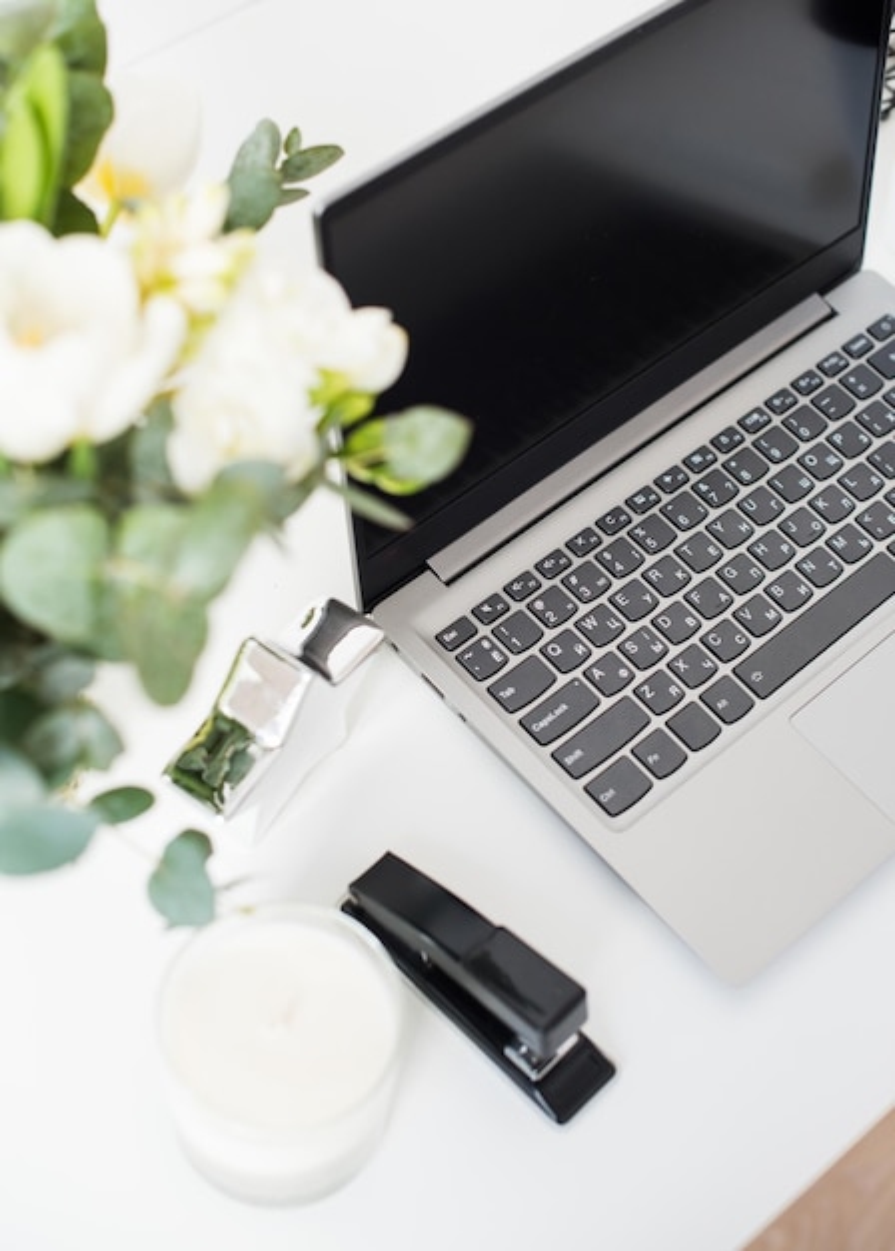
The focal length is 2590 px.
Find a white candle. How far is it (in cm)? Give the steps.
Pixel: (280, 1050)
Opposite edges: (270, 1202), (292, 906)
Span in the image = sqrt((292 - 270)^2 + (1202 - 906)^2) = 297 px
Real span ≈ 11.4 cm
Depth = focal length * real span / span in the image = 2590 * 11.4 / 297 = 99.4 cm
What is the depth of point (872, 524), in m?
1.212
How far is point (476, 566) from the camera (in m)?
1.179
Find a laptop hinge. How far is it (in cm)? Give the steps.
Pixel: (628, 440)
Opposite edges: (436, 572), (828, 304)
Span in the image = sqrt((828 - 436)^2 + (572 - 304)^2) = 475 px
Real span ≈ 22.4 cm
Depth = focal length * real span / span in the image = 2590 * 22.4 / 475 = 122.1 cm
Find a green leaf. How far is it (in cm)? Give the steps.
Pixel: (406, 450)
Opposite edges: (346, 464), (470, 434)
Span in the image = sqrt((470 - 346)^2 + (464 - 434)^2) = 128 px
Real span ≈ 4.0 cm
Depth = focal length * real span / span in the image = 2590 * 4.0 / 128 = 80.9 cm
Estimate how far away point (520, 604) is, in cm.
116.7
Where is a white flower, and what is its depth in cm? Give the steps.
Pixel: (274, 372)
Opposite edges: (170, 466), (350, 306)
Span in the image = sqrt((350 - 170)^2 + (466 - 306)^2) = 241 px
Real span ≈ 7.4 cm
Depth = focal length * real span / span in the image = 2590 * 7.4 / 241 = 79.5 cm
